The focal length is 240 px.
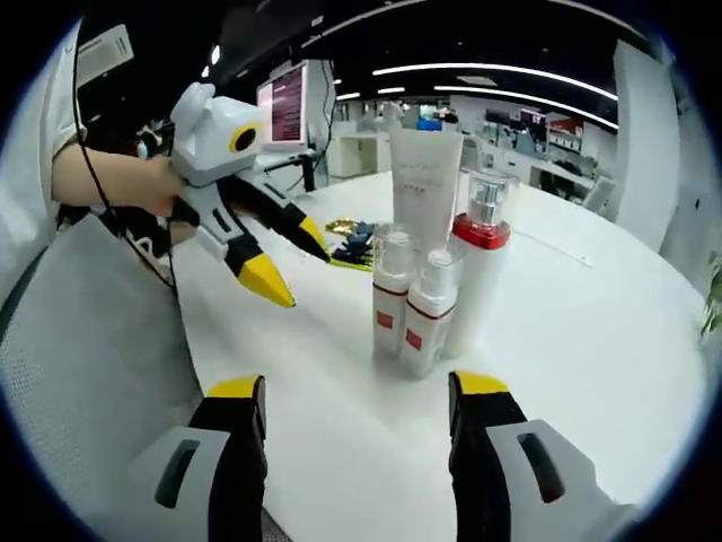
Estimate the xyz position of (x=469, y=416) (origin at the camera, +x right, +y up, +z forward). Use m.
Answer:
(0.040, -0.051, 0.067)

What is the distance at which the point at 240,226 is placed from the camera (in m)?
0.177

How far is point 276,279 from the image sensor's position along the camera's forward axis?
179mm

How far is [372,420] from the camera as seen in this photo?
166 millimetres

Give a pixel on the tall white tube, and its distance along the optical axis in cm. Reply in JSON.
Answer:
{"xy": [425, 175], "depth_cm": 16.0}

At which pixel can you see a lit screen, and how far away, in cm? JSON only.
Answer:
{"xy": [285, 108], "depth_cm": 53.0}

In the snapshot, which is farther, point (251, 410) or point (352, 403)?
point (352, 403)

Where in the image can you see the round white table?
[587, 317]

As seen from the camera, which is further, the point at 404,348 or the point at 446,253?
the point at 404,348

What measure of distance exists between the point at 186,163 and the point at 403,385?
0.260m

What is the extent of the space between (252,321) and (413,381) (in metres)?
0.193

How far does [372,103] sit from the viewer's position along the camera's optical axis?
4.400 meters

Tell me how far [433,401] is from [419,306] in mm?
94

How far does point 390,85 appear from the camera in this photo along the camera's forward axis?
4124mm

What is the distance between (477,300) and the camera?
16.8 centimetres

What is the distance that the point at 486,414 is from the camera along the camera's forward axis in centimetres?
6.5

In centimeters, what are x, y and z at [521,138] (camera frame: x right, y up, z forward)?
(230.9, 187.7, 236.5)

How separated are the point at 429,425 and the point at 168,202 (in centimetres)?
30.8

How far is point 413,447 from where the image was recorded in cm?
14.3

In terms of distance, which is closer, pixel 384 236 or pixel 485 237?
pixel 485 237
